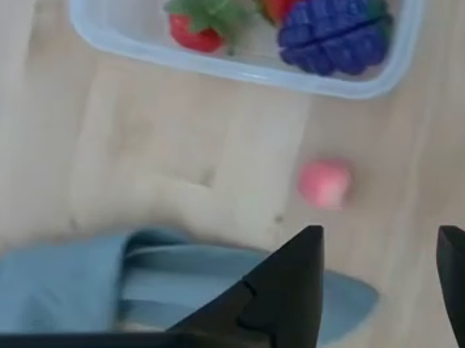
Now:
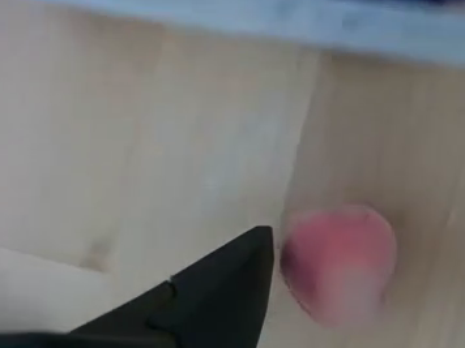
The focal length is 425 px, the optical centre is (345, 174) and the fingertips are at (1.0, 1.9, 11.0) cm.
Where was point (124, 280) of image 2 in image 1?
[220, 192]
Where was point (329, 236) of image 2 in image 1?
[315, 174]
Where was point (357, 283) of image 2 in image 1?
[333, 192]
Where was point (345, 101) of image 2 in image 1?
[325, 112]
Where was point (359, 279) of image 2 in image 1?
[334, 190]
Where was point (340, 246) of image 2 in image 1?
[319, 178]
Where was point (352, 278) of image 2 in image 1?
[330, 189]
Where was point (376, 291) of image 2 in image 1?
[342, 194]
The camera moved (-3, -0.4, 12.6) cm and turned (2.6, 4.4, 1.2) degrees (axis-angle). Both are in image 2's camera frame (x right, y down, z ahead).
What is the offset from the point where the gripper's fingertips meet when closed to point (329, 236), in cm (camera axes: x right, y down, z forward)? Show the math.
Match in image 1: (315, 174)
Lens distortion: small
With the camera's turn undone = (315, 174) rotated by (-2.6, -4.4, -1.2) degrees = (282, 194)
Disparity in x = 282 - 329 = -47 px
Pixels from centre = 282 - 345 = -63 px
Depth = (focal length · move right - pixels from centre · move ahead) / disparity = (425 · (-3) - (-63) · 12.6) / (-47) = (-1275 - (-793.8)) / (-47) = -481.2 / (-47) = 10.2 cm
Right of the camera = (x - centre x) · depth / focal length = (329 - 345) · 10.2 / 425 = -0.4 cm
Down from the camera = (y - centre y) · depth / focal length = (236 - 174) · 10.2 / 425 = 1.5 cm
Offset = (right, down, depth) - fingertips = (-0.4, 1.5, 10.2) - (1.0, 1.9, 11.0) = (-1.4, -0.4, -0.8) cm
Between the fingers? yes
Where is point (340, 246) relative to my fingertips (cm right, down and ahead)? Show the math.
Match in image 1: (319, 178)
Lens distortion: small
With the camera's turn undone = (319, 178) rotated by (-2.6, -4.4, -1.2) degrees = (286, 198)
Disparity in x = 286 - 340 = -54 px
Pixels from centre = 286 - 345 = -59 px
Depth = (focal length · move right - pixels from centre · move ahead) / disparity = (425 · (-3) - (-59) · 12.6) / (-54) = (-1275 - (-743.4)) / (-54) = -531.6 / (-54) = 9.8 cm
Right of the camera = (x - centre x) · depth / focal length = (340 - 345) · 9.8 / 425 = -0.1 cm
Down from the camera = (y - centre y) · depth / focal length = (246 - 174) · 9.8 / 425 = 1.7 cm
Offset = (right, down, depth) - fingertips = (-0.1, 1.7, 9.8) - (1.0, 1.9, 11.0) = (-1.1, -0.2, -1.2) cm
Between the fingers? yes
